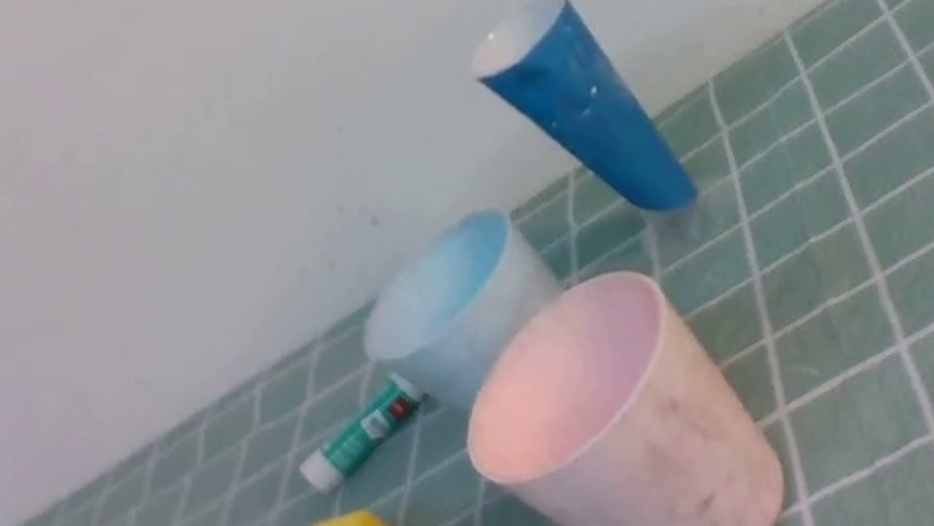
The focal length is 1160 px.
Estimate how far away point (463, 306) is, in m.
0.43
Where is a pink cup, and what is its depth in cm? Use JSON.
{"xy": [620, 457], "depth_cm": 31.1}
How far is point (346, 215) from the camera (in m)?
0.60
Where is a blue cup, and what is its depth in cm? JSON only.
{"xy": [543, 62], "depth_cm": 42.0}
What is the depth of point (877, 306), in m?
0.39
